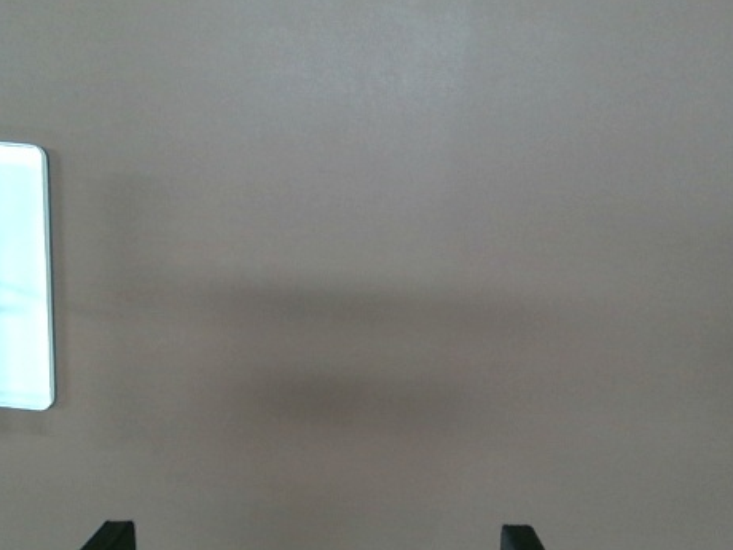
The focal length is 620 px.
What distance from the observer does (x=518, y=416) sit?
563 millimetres

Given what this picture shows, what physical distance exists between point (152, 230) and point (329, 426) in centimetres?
23.7

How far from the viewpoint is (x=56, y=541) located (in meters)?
0.603

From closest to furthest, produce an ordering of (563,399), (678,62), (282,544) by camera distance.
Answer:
(678,62)
(563,399)
(282,544)

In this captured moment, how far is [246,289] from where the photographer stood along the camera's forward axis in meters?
0.543

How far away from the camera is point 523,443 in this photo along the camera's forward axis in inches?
22.38

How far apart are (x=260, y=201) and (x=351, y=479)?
273 millimetres

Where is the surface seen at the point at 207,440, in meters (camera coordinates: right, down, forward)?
(-0.150, 0.157, 0.575)

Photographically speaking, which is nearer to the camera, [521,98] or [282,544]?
[521,98]

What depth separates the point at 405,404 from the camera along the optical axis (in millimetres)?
563

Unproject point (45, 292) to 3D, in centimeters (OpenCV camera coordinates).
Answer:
(-28.5, 1.6, 54.2)

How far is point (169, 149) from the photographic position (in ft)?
1.701

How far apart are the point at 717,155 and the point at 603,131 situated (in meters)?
0.097

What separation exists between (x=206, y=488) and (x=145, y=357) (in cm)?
14.2

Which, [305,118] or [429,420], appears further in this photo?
[429,420]

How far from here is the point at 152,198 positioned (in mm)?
528

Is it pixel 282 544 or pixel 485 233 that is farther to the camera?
pixel 282 544

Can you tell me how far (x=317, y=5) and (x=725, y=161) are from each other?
35.4 cm

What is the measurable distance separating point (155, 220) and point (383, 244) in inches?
7.76

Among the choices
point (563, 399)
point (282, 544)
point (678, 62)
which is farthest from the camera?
point (282, 544)

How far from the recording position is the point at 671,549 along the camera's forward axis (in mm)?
589

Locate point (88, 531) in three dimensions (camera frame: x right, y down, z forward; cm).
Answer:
(-27.8, 25.7, 60.0)

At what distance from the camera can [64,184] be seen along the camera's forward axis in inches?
20.72
